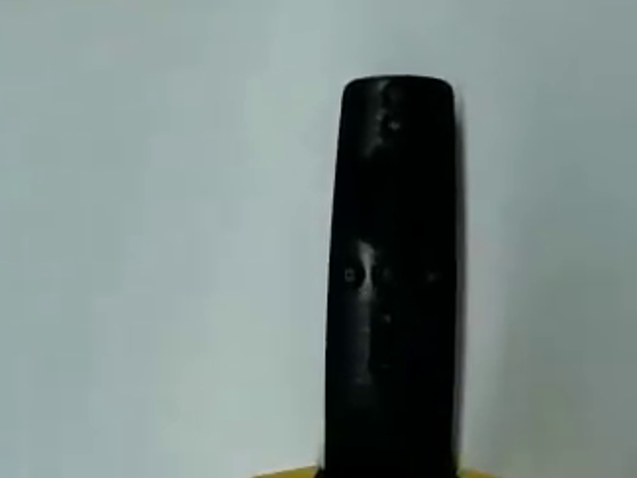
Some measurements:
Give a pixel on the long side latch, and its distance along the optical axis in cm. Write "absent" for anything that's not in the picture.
absent
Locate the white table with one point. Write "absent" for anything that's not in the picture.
x=98, y=212
